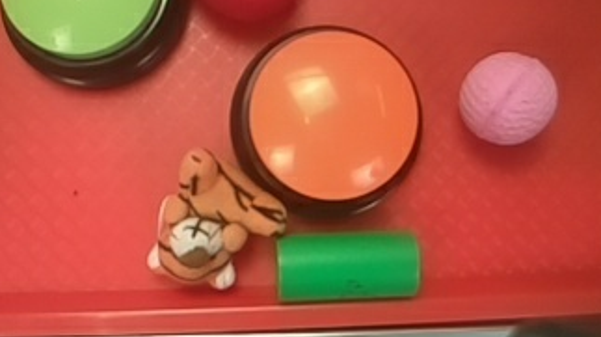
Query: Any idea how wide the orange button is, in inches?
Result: Something like 3.1 in.
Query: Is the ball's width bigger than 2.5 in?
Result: No.
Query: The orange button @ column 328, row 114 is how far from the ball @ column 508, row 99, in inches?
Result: Around 3.0 in.
